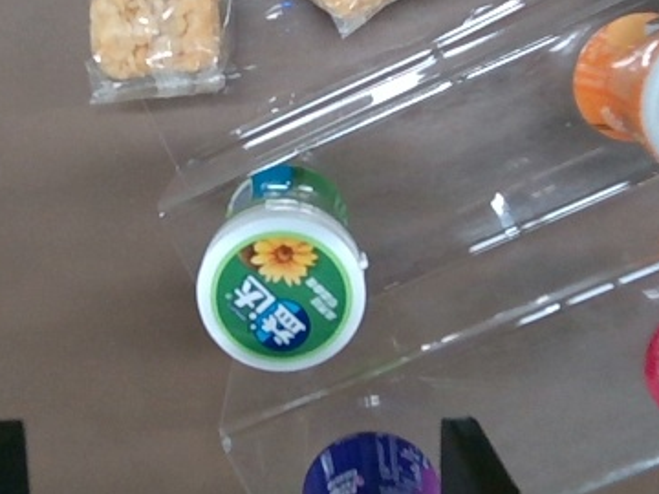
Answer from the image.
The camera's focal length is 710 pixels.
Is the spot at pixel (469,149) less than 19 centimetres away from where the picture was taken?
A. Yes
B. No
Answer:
B
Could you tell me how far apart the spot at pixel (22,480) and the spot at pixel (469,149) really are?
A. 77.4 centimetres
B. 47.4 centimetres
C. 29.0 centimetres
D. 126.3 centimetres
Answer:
C
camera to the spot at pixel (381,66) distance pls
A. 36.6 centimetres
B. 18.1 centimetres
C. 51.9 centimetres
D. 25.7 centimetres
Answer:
A
